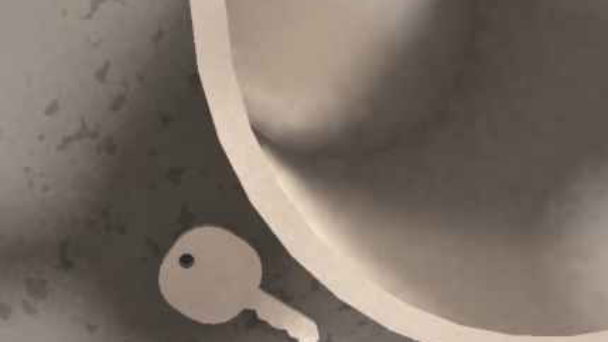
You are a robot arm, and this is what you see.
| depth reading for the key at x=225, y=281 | 157 mm |
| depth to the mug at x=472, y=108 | 143 mm |
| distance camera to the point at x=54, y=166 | 146 mm |
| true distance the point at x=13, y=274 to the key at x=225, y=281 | 54 mm |
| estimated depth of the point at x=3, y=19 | 137 mm |
